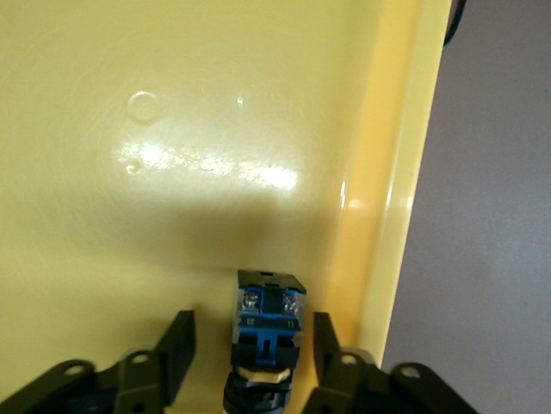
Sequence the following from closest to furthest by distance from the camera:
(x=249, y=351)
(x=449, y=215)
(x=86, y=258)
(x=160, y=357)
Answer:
(x=160, y=357)
(x=249, y=351)
(x=86, y=258)
(x=449, y=215)

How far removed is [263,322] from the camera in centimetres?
14.3

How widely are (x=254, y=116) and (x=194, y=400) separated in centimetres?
15.1

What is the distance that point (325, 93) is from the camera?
0.176 m

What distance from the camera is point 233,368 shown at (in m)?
0.143

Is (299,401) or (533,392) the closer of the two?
(299,401)

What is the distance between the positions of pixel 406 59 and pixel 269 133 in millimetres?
74

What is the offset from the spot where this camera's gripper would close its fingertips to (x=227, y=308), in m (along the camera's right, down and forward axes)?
(-0.015, -0.008, 0.009)

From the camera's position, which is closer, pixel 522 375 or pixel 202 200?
pixel 202 200

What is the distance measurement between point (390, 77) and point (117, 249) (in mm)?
160

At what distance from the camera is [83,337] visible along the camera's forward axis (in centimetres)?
16.4

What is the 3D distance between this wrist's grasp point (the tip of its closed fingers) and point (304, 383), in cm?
4.4

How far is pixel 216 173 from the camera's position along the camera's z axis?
170mm

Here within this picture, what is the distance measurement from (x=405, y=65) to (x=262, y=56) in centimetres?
7.1

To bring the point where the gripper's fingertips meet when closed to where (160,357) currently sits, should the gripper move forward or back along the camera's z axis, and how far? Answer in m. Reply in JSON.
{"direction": "back", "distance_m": 0.045}

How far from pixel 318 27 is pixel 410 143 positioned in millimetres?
79

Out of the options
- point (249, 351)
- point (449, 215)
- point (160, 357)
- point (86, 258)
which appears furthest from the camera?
point (449, 215)

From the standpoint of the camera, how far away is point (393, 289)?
0.156 meters

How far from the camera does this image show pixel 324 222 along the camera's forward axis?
0.581ft

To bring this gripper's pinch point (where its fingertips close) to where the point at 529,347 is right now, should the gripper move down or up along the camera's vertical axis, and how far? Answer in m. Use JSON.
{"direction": "down", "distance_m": 0.024}

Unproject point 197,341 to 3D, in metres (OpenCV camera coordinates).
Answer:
(-0.042, 0.069, 0.172)

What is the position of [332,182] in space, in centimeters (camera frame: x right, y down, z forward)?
(2.9, -1.4, 17.7)

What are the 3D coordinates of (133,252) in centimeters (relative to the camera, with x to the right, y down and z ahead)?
(-7.2, 2.2, 16.5)

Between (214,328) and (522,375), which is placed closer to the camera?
(214,328)

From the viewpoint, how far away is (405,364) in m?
0.108

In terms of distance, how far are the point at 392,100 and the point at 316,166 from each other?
0.159 feet

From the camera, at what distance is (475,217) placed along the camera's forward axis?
0.629ft
